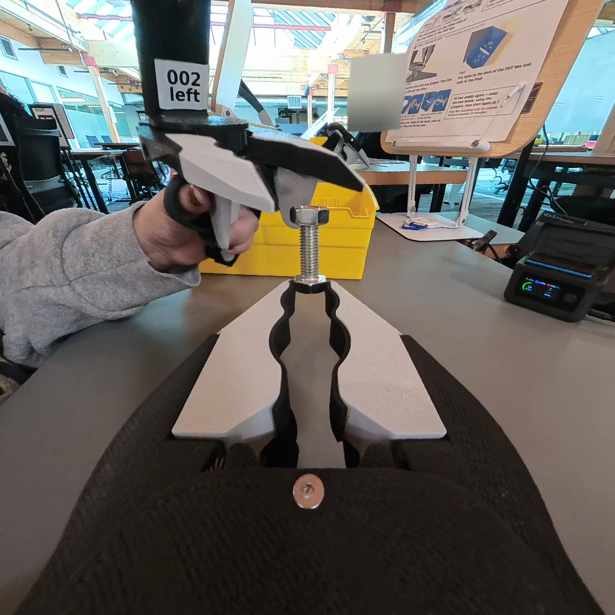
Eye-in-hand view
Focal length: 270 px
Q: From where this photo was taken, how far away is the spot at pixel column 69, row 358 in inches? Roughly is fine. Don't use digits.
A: ten inches
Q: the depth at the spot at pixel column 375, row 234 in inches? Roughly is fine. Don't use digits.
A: twenty-three inches
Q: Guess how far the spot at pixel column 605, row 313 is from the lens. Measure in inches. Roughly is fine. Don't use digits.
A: twelve inches
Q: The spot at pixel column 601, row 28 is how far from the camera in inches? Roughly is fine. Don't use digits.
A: one hundred thirty-nine inches
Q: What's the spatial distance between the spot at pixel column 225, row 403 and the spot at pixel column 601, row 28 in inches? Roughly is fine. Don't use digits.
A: two hundred fifty-eight inches
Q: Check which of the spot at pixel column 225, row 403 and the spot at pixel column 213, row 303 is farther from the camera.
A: the spot at pixel column 213, row 303
